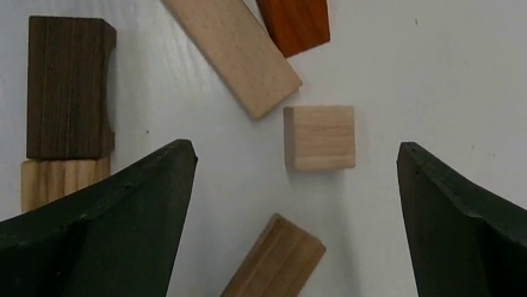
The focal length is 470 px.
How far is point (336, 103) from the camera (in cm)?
25.0
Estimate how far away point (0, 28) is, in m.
0.215
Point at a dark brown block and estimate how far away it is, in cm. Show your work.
Location: (69, 48)
Opposite edges: (70, 159), (71, 18)
Size in pixels = √((71 − 70)² + (159 − 18)²) = 141 px
True size ≈ 5.9 cm
Distance = focal length × true size / size in pixels = 470 × 5.9 / 141 = 19.7 cm
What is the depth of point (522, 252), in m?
0.063
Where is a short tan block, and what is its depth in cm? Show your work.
Location: (318, 130)
Opposite edges: (319, 106), (319, 171)
Size in pixels = 171 − 106 = 65 px
True size ≈ 3.0 cm
Distance = focal length × true size / size in pixels = 470 × 3.0 / 65 = 21.7 cm
